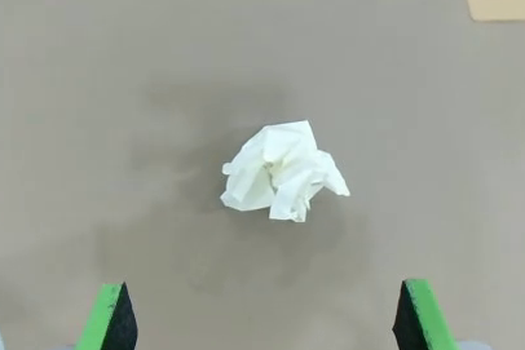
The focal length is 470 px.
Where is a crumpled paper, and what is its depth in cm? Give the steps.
Location: (285, 172)
Endpoints: (228, 207), (323, 151)
Apparent size = sqrt((323 - 228)**2 + (207 - 151)**2) = 110 px
Real size ~ 6.1 cm
Distance from the camera = focal length * real size / apparent size = 470 * 6.1 / 110 = 26.1 cm
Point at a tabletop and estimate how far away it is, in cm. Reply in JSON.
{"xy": [118, 34], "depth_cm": 26.0}
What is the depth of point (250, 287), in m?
0.265
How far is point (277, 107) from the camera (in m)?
0.270
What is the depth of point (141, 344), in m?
0.256
